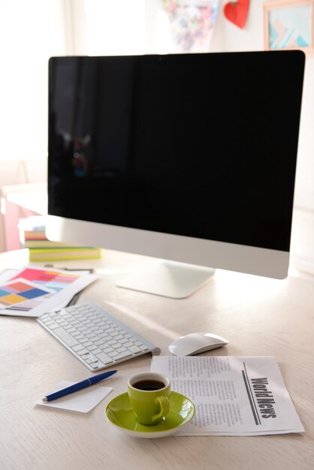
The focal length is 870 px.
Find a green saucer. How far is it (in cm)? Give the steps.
Pixel: (161, 430)
Edges: (107, 417), (193, 415)
Size in the image = sqrt((193 - 107)**2 + (417 - 415)**2) = 86 px
Real size ~ 12.3 cm
Depth = focal length * real size / size in the image = 870 * 12.3 / 86 = 124.4 cm
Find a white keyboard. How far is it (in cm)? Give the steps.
Pixel: (95, 335)
Edges: (40, 317), (157, 354)
Size in the image = sqrt((157 - 40)**2 + (354 - 317)**2) = 123 px
Real size ~ 21.3 cm
Depth = focal length * real size / size in the image = 870 * 21.3 / 123 = 150.7 cm
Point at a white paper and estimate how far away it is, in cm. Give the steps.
Pixel: (232, 393)
Edges: (151, 366), (298, 417)
Size in the image = sqrt((298 - 151)**2 + (417 - 366)**2) = 156 px
Real size ~ 23.5 cm
Depth = focal length * real size / size in the image = 870 * 23.5 / 156 = 131.1 cm
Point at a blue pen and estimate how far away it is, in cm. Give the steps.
Pixel: (79, 386)
Edges: (43, 400), (116, 371)
Size in the image = sqrt((116 - 43)**2 + (400 - 371)**2) = 79 px
Real size ~ 12.0 cm
Depth = focal length * real size / size in the image = 870 * 12.0 / 79 = 132.2 cm
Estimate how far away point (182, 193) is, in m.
1.65
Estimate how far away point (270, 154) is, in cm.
153.2
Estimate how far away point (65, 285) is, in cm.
179.2
